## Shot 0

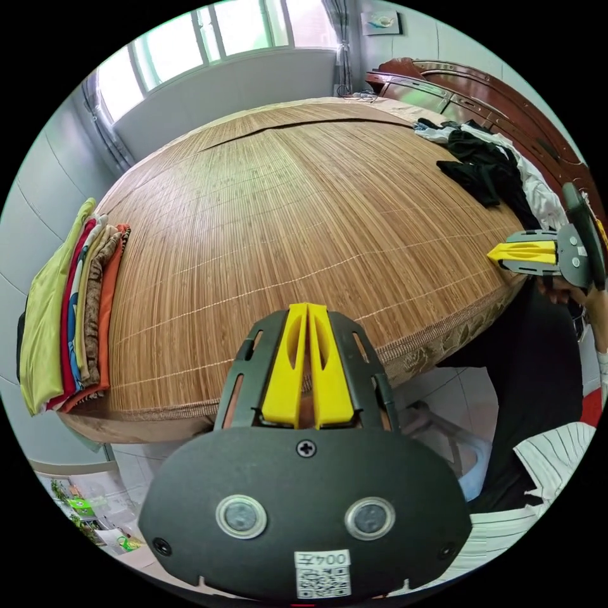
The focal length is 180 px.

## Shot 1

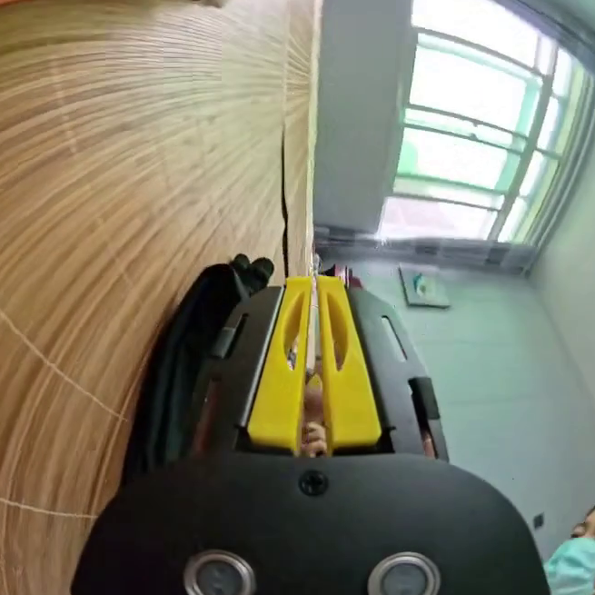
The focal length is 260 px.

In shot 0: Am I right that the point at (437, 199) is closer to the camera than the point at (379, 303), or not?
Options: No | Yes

No

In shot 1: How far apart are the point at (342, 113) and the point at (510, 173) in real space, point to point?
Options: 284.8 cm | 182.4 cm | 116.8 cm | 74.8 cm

284.8 cm

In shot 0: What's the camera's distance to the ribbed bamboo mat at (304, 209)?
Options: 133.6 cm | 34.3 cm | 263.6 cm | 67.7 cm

34.3 cm

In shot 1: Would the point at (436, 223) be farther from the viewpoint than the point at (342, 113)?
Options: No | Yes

Yes

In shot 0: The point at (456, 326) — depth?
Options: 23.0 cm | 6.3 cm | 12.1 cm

23.0 cm

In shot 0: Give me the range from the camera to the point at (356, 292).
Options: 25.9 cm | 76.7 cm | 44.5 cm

25.9 cm

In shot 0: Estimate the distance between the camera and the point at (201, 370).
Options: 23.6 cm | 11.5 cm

23.6 cm

